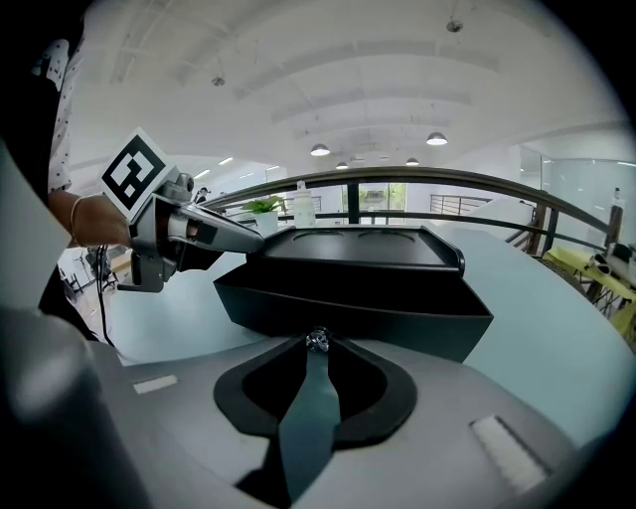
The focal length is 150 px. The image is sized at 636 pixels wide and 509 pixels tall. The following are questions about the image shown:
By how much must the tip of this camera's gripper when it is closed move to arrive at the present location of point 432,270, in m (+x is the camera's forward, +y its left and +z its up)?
(0.019, -0.118, 0.038)

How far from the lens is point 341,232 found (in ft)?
0.825

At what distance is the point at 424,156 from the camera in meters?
4.833

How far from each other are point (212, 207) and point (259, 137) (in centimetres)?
396.2

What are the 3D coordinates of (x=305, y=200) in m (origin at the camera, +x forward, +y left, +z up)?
(0.517, 0.047, 0.198)

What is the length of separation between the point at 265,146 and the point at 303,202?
4.964 metres

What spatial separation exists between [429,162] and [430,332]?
307.78 inches

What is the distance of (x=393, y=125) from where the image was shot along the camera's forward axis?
3737mm

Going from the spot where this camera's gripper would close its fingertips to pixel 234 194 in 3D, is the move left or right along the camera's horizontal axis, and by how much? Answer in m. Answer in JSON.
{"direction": "left", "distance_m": 0.654}

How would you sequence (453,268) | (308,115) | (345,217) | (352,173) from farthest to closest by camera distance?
1. (308,115)
2. (345,217)
3. (352,173)
4. (453,268)

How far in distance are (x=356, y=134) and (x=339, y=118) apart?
110.6 centimetres

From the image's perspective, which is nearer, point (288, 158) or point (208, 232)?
point (208, 232)

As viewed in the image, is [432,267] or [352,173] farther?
[352,173]

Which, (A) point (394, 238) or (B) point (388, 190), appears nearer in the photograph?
(A) point (394, 238)

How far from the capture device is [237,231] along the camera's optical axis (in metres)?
0.151

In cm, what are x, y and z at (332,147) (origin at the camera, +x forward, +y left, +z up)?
(521.9, -54.4, 430.1)

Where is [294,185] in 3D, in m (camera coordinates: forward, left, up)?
(0.853, 0.145, 0.425)

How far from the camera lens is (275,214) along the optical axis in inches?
25.81

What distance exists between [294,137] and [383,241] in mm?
5967

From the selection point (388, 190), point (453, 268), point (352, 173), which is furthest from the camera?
point (388, 190)

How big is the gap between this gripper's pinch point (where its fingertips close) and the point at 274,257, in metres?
0.089

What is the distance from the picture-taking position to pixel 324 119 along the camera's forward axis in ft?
11.865

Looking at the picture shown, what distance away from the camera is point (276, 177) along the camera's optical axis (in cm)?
526.4

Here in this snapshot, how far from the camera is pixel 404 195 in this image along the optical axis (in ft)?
21.034

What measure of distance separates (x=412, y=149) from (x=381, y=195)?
2.452 m

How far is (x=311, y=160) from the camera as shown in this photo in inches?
227.21
